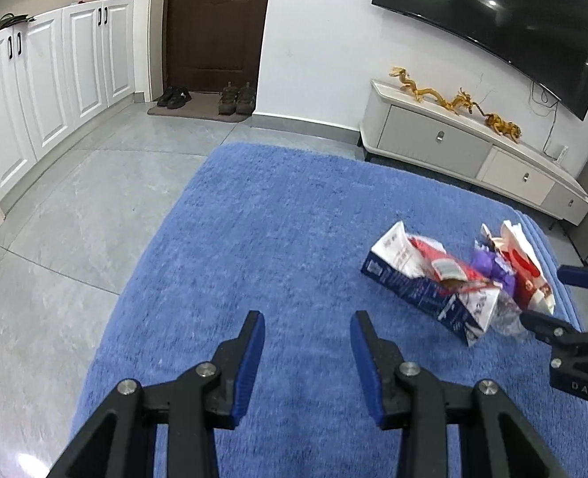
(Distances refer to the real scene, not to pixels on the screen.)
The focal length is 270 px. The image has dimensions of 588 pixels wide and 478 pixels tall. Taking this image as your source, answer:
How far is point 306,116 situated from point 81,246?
48.71 inches

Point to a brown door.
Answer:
(219, 19)

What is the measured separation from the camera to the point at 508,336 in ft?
0.638

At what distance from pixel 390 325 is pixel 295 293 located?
0.080 metres

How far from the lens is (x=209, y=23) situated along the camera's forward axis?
1.412 metres

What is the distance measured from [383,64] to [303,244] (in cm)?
127.0

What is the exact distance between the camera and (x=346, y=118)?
4.402 ft

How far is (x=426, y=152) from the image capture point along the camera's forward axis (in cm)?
111.7

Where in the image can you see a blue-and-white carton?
(427, 289)

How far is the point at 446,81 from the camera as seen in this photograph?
1054mm

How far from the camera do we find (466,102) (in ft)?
3.383

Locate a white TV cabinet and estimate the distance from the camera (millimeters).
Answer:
(467,148), 1051 millimeters

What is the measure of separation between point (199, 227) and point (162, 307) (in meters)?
0.087

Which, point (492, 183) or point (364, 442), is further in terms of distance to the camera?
point (492, 183)

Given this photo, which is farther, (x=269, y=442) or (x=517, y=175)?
(x=517, y=175)

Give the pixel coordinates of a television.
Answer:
[489,24]

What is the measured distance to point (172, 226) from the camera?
0.799 feet

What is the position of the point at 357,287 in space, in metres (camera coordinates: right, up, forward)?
(0.053, -0.040, 0.222)

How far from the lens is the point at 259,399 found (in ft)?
0.498

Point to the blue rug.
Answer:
(290,232)

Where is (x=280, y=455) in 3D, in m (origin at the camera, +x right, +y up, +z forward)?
(-0.010, -0.131, 0.127)

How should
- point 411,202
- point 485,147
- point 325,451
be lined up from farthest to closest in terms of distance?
point 485,147, point 411,202, point 325,451
